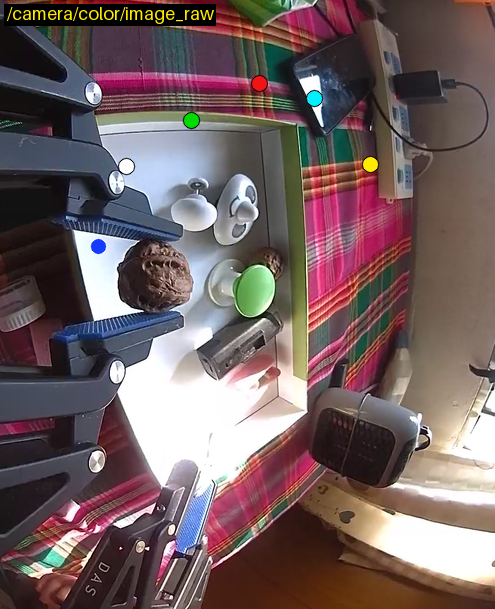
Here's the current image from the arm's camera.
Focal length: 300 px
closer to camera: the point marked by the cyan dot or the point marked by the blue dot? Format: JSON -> {"answer": "point marked by the blue dot"}
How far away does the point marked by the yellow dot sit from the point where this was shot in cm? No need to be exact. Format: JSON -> {"answer_cm": 31}
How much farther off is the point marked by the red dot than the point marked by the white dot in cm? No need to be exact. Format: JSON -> {"answer_cm": 4}
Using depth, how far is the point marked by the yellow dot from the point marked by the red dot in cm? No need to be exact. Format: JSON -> {"answer_cm": 19}
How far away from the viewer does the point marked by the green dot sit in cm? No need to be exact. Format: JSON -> {"answer_cm": 14}
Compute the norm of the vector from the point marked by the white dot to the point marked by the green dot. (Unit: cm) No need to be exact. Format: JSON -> {"answer_cm": 4}
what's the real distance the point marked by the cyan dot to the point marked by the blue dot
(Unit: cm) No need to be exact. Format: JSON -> {"answer_cm": 21}
